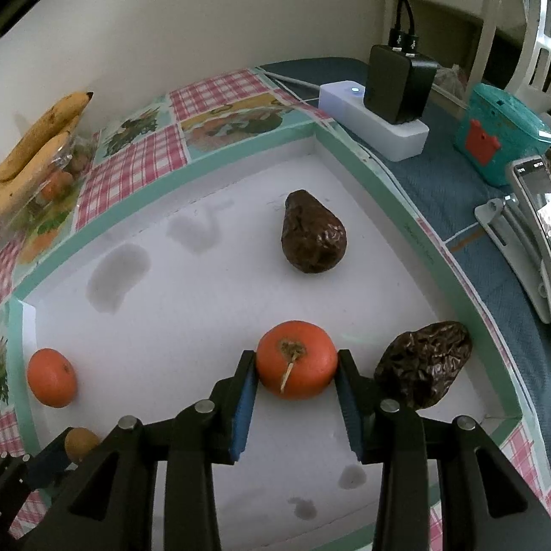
The width of the orange at pixel (303,345) is 1.4 inches.
Between the white tray at pixel (218,282) and the orange at pixel (303,345), the one lying at greater depth is the white tray.
Along the camera's viewing axis, the white power strip at pixel (341,100) is 7.7 inches out.
